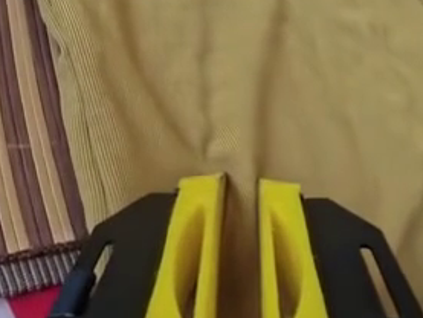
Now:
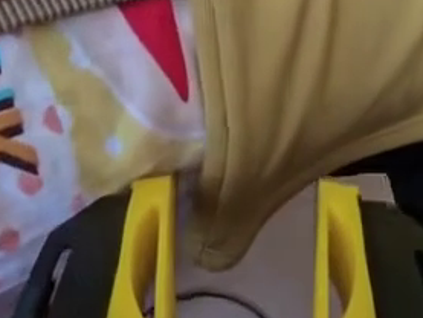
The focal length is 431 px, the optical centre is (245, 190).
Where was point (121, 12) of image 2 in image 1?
[8, 305]
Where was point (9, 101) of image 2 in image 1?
out of view
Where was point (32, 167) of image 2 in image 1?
out of view
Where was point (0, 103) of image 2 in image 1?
out of view
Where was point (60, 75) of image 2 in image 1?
out of view
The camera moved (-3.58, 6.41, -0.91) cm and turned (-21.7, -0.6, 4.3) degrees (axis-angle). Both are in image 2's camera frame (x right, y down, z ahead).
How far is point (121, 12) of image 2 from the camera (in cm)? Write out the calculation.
Same point in image 1: (8, 305)
Lens distortion: too large to triangulate
Estimated depth ~ 16.0 cm
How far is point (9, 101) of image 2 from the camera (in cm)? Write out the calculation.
Same point in image 1: out of view, so can't triangulate
Estimated depth ~ 13.3 cm
